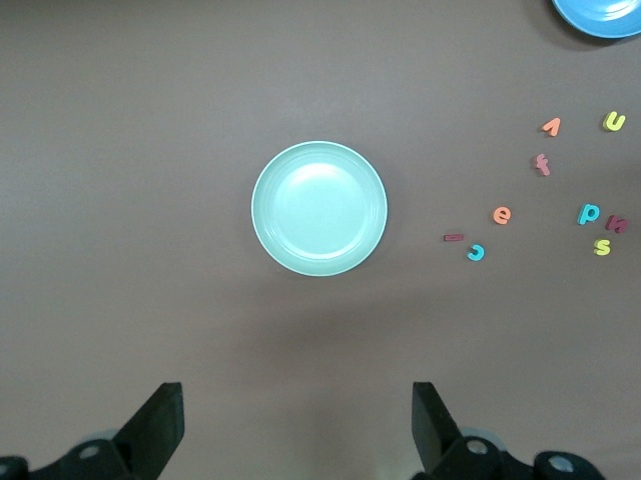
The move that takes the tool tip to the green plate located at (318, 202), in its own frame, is 0.3 cm to the right, 8.8 cm up and 42.7 cm forward.
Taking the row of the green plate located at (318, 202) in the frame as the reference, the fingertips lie below it.
